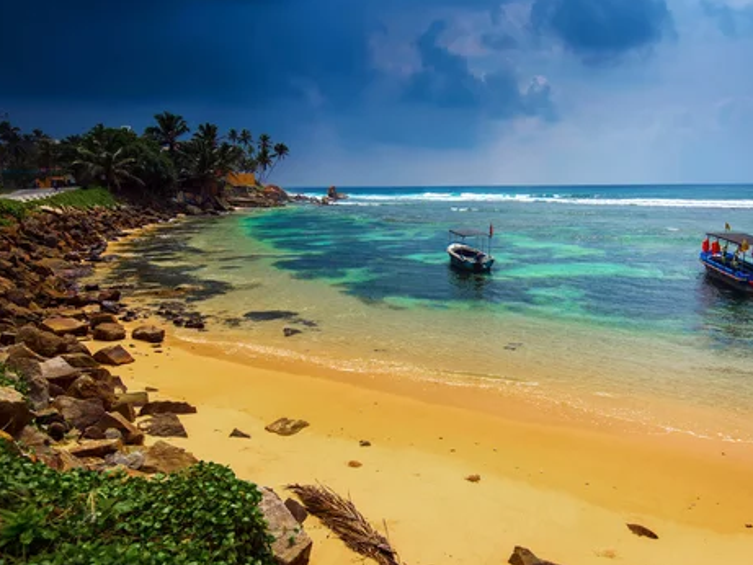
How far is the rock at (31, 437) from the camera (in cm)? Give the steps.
Endpoints: (16, 436), (50, 443)
Real size ≈ 40.1 cm
Apparent size = √((50 - 16)² + (443 - 436)²) = 35 px
Focal length ≈ 510 px
Distance from the camera = focal length · real size / apparent size = 510 · 40.1 / 35 = 584.3 cm
